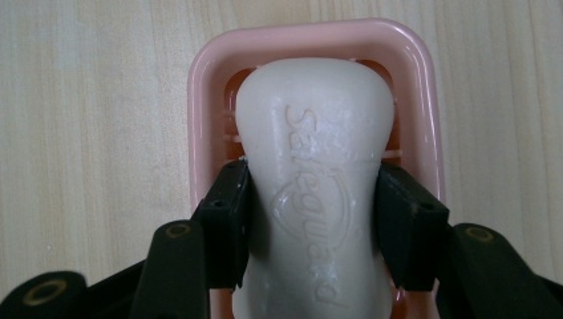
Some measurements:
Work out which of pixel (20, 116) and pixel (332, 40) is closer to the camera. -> Should be pixel (332, 40).
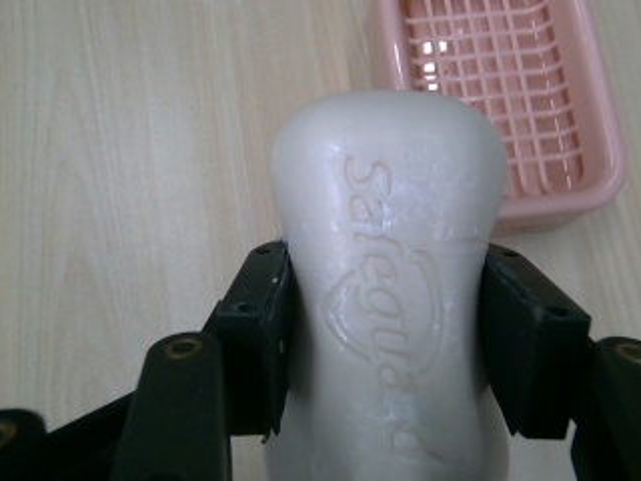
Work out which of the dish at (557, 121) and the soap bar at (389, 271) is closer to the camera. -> Should be the soap bar.
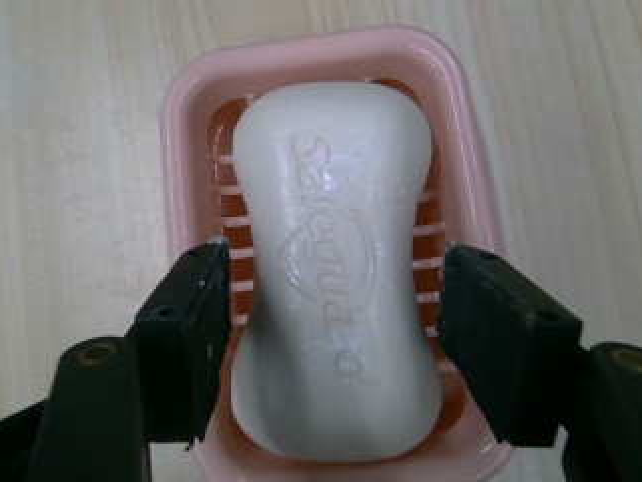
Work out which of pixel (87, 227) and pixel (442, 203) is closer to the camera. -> Should be pixel (442, 203).
